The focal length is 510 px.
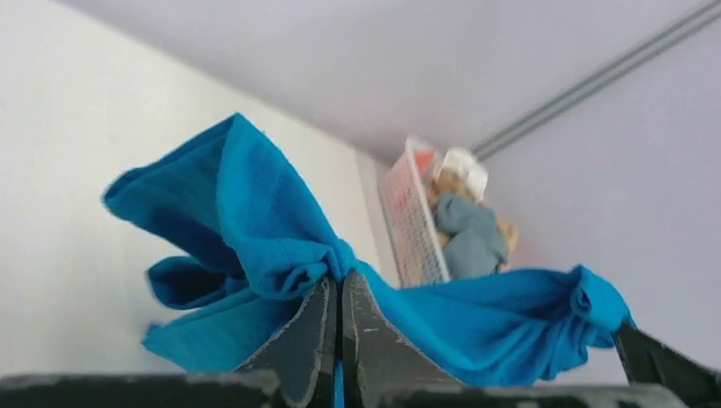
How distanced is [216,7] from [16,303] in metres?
0.435

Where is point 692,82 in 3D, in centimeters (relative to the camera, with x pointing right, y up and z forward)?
(54.3, 19.9, 84.3)

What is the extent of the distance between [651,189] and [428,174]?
0.370 m

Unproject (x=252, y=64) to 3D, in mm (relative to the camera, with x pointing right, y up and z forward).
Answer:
(-161, 206, 753)

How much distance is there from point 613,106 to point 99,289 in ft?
2.856

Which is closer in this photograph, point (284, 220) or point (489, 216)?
point (284, 220)

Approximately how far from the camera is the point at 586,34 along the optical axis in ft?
2.775

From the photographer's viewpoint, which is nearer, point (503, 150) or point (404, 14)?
point (404, 14)

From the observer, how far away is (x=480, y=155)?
106.3cm

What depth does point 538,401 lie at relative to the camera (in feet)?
0.107

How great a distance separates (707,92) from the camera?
825 mm

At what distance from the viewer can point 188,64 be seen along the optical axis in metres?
0.717

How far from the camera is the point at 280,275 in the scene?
15.4cm

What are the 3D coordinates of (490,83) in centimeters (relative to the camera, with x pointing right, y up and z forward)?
(22.6, 21.0, 89.7)

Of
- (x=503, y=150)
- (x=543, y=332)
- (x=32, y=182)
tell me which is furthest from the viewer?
(x=503, y=150)

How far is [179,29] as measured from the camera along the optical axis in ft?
2.216

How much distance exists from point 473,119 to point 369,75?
0.259 m

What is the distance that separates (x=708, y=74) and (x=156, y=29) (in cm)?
84.6

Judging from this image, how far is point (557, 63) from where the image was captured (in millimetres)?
891

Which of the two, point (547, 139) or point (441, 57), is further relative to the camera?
point (547, 139)

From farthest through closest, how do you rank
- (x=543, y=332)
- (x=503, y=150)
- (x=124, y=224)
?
(x=503, y=150)
(x=124, y=224)
(x=543, y=332)

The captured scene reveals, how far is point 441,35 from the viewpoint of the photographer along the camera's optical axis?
78.4cm

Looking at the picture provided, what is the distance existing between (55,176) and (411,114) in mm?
605
